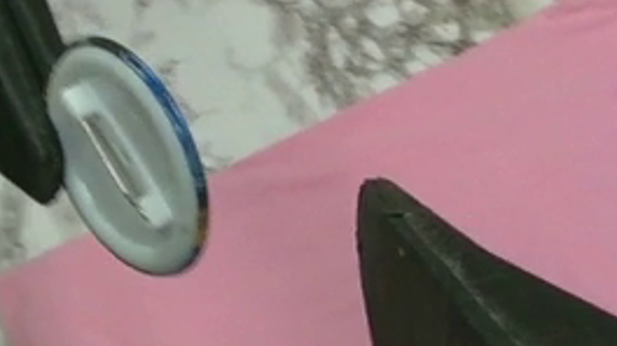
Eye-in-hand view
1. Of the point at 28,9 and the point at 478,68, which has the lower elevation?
the point at 478,68
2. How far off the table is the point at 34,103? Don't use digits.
thirty-three centimetres
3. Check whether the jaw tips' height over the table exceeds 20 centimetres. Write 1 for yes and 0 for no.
1
